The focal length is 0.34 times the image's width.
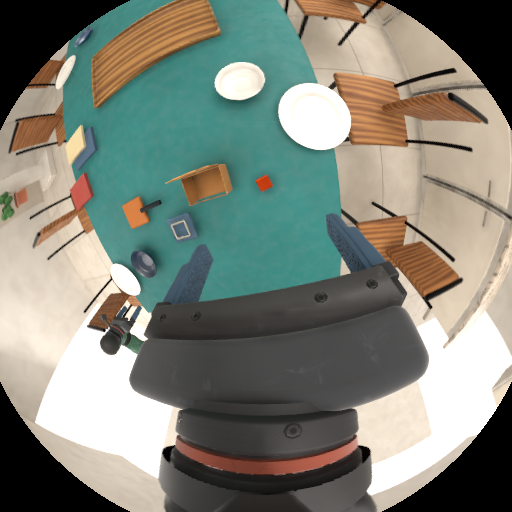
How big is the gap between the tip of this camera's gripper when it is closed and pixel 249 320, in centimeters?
10.2

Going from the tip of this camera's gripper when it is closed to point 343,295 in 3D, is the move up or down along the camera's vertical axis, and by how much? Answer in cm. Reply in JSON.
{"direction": "down", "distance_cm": 3.0}

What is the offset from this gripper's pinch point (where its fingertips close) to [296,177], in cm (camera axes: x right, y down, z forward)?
(13.6, -26.4, 40.7)

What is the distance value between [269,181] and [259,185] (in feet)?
0.12

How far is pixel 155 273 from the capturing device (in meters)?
0.77

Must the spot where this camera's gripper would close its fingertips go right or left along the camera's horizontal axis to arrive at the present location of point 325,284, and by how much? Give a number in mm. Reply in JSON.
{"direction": "right", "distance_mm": 18}

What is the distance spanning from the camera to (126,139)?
1.517ft

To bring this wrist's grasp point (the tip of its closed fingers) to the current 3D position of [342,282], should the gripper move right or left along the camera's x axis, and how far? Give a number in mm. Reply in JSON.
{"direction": "right", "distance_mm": 24}

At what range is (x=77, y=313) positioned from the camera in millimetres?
1866

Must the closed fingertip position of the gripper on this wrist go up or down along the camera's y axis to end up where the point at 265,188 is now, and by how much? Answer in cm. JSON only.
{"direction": "up", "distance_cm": 21.8}

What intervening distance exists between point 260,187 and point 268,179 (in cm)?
4.0

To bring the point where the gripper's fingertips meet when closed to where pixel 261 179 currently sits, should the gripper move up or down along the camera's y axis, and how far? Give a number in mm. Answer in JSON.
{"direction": "up", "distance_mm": 246}

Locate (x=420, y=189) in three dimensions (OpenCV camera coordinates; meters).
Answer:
(1.742, -0.704, 1.123)

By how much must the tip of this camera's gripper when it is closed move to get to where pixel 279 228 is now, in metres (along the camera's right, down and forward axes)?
(0.084, -0.093, 0.518)

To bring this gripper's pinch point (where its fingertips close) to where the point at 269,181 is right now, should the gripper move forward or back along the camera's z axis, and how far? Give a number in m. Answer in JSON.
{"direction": "forward", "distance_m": 0.400}

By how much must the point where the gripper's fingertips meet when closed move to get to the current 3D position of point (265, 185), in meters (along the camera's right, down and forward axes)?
(0.024, -0.228, 0.408)

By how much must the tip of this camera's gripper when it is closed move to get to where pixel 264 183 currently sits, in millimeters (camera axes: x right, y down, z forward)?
(21, -234, 404)

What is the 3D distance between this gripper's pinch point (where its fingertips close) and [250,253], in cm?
58.7

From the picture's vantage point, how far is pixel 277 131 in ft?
1.55

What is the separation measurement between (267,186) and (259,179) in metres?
0.04
